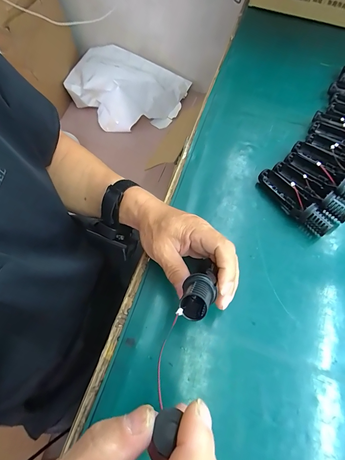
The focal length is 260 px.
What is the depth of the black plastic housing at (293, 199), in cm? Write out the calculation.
Opposite edges: (261, 171), (329, 233)
Actual span ≈ 12.9 cm
Span in pixels = √((329 - 261)² + (233 - 171)²) = 92 px
Distance = focal length × actual span / span in pixels = 260 × 12.9 / 92 = 36.5 cm
